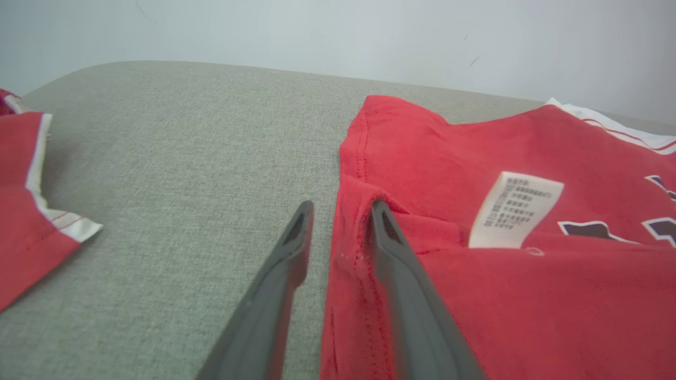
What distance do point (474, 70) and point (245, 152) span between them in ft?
1.575

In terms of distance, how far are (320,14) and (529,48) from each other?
37.3cm

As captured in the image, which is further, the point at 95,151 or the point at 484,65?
the point at 484,65

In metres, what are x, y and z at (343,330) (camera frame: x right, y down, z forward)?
(0.003, 0.056, 0.110)

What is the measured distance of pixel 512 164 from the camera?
0.199 m

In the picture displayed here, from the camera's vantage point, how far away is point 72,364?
0.300 feet

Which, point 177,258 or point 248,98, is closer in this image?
point 177,258

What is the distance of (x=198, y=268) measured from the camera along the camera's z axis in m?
0.119

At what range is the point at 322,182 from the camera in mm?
162

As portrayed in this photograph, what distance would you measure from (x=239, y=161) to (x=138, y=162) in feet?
0.211

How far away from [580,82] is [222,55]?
0.681 meters

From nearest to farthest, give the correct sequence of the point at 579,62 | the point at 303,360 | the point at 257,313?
the point at 257,313 < the point at 303,360 < the point at 579,62

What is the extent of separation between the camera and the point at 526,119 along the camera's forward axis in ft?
0.743

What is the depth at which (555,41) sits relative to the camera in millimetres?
426

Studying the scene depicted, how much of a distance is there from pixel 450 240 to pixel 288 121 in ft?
0.491

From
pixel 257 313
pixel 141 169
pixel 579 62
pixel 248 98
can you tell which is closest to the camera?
pixel 257 313

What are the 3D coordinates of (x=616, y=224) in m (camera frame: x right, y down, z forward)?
(0.187, 0.016, 0.160)

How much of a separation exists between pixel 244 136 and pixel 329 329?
144mm

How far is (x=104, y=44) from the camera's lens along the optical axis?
1.381 ft

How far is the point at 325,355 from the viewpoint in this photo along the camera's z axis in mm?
104

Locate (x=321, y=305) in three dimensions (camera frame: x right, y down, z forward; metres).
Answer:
(-0.007, 0.049, 0.117)

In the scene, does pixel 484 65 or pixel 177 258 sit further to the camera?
pixel 484 65

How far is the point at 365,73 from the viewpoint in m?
0.470
